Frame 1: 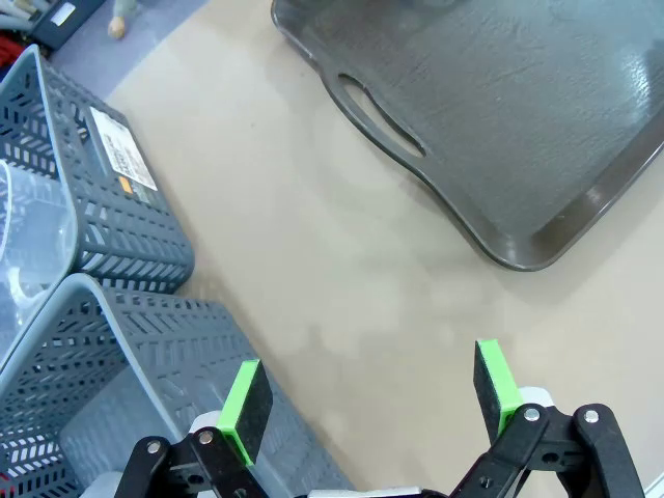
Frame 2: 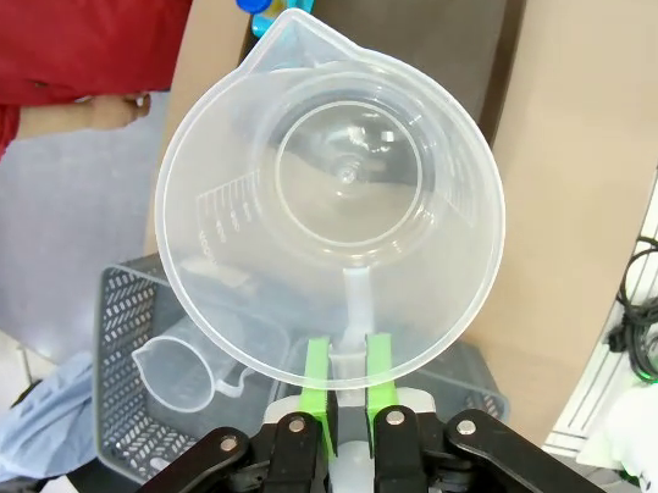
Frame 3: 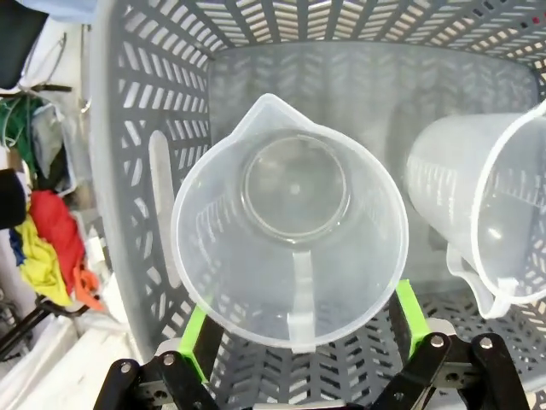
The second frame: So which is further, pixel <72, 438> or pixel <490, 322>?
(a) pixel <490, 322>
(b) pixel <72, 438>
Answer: (b)
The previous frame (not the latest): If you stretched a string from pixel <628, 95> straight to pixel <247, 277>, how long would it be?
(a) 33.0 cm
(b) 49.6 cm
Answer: (b)
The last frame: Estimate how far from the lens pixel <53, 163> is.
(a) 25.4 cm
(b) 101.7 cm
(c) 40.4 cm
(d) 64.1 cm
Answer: (b)
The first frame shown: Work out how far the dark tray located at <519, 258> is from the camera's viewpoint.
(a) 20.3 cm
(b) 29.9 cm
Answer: (a)
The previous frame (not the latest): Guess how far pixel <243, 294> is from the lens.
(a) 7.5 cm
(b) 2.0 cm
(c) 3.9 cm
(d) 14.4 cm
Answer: (d)
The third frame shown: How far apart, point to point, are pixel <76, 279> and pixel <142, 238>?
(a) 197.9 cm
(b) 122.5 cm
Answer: (b)
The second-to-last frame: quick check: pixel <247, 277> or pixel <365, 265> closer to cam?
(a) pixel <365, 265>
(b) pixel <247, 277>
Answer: (b)
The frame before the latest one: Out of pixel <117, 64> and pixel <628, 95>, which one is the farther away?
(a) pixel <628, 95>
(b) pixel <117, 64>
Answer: (b)
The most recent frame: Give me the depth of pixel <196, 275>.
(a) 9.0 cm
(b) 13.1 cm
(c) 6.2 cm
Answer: (b)
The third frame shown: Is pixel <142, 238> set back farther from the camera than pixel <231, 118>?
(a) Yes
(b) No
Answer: (b)
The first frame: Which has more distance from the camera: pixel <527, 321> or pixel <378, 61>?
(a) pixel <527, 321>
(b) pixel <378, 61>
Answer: (b)
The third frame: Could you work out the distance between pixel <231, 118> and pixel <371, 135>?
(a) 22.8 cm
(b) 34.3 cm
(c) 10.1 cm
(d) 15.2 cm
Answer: (c)
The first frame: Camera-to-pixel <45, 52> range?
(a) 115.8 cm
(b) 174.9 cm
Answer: (b)
